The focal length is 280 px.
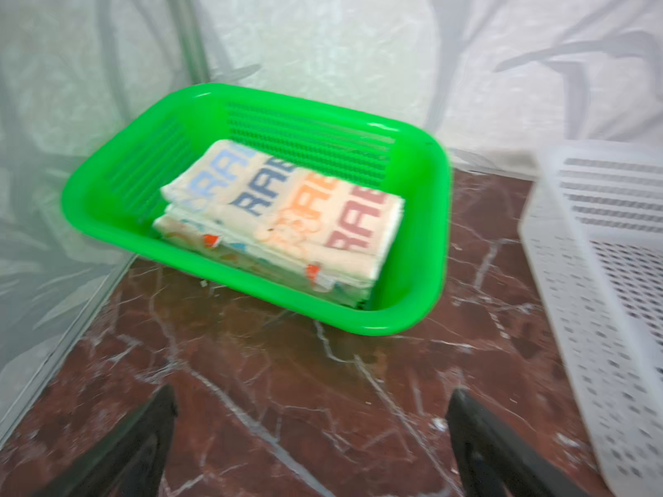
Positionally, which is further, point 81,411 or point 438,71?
point 438,71

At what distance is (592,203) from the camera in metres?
0.381

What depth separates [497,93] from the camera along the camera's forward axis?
16.74 inches

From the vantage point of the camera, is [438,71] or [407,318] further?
[438,71]

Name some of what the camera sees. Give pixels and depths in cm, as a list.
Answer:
- towels (278, 215): 32.2 cm
- green basket (365, 324): 21.0 cm

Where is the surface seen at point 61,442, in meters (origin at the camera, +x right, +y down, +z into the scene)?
(-0.238, 0.159, 0.227)

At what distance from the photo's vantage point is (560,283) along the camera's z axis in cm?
30.6

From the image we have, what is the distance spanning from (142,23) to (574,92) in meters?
0.591

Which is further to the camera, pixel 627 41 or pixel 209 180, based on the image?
pixel 627 41

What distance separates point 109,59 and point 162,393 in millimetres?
405

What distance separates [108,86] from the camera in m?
0.322

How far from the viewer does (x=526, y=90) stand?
417 millimetres

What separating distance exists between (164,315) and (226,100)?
285 mm

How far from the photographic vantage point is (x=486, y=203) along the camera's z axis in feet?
1.431

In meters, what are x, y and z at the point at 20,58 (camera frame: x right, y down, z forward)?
(-0.287, -0.164, 0.234)

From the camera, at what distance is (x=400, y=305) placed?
225 millimetres

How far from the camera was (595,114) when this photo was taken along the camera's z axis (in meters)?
0.426

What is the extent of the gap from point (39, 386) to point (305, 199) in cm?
32.3
